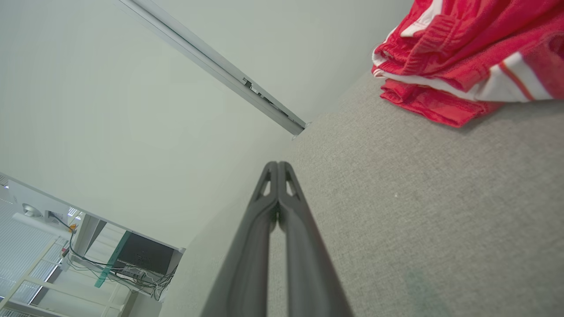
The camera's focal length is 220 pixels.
What distance is the surface at 414,198 from the camera at? Tell me briefly. -> Somewhere near 180 millimeters.
Distance from camera: which is greater, the garment located at 467,57 or the surface at 383,243? Tell me briefly. -> Looks like the surface at 383,243.
What's the 3D distance the surface at 360,289 to the garment located at 467,57? Tell me briefly. -> Estimated: 196 millimeters.
Depth of the surface at 196,256 from the viewer? Answer in a sentence. -> The camera is 547 millimeters from the surface at 196,256.
For this image, determine the depth of the surface at 297,104. Tell me briefly. -> Looks like 715 millimeters.
